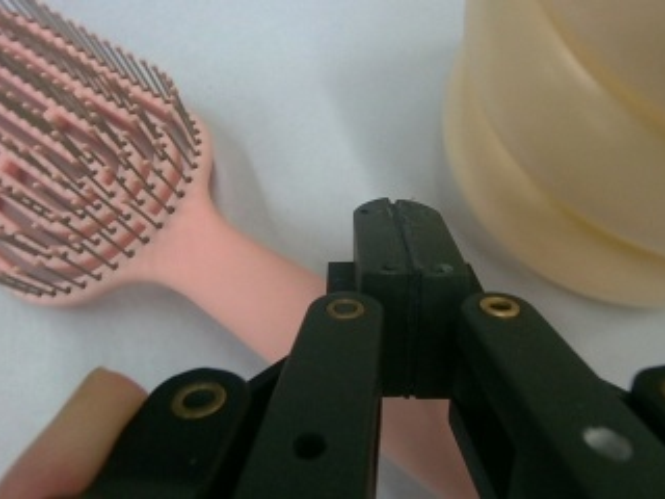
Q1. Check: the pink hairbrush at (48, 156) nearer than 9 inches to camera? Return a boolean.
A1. True

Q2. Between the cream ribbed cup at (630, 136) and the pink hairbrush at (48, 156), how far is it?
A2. About 5.3 inches

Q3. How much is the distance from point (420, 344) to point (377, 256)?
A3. About 0.7 inches

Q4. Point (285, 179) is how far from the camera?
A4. About 5.5 inches

